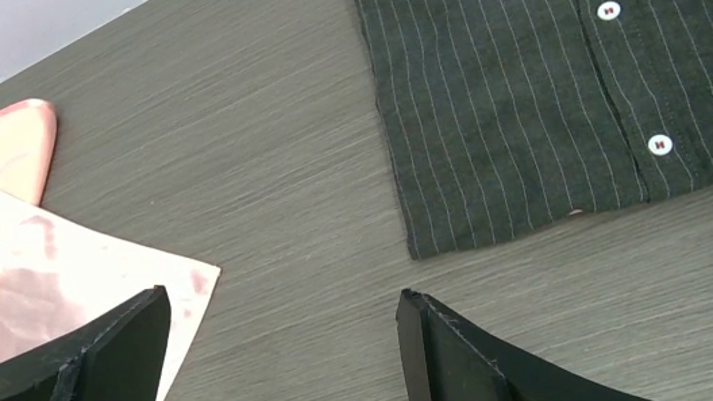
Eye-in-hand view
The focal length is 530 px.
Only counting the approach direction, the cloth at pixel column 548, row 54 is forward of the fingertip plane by 21.1 cm.
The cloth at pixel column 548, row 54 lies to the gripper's right.
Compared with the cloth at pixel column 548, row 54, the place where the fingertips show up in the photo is lower.
